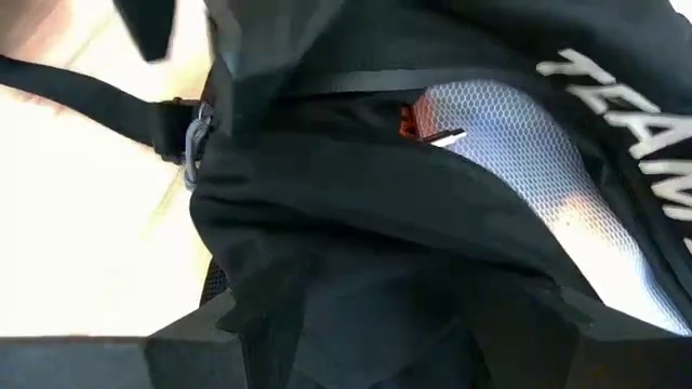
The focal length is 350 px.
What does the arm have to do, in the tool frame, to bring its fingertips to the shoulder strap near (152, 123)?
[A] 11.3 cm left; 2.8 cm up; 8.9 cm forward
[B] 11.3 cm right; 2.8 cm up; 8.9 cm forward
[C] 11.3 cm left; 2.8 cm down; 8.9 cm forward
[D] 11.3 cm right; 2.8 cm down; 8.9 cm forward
[A]

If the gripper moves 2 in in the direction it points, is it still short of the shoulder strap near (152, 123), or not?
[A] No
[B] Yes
[B]

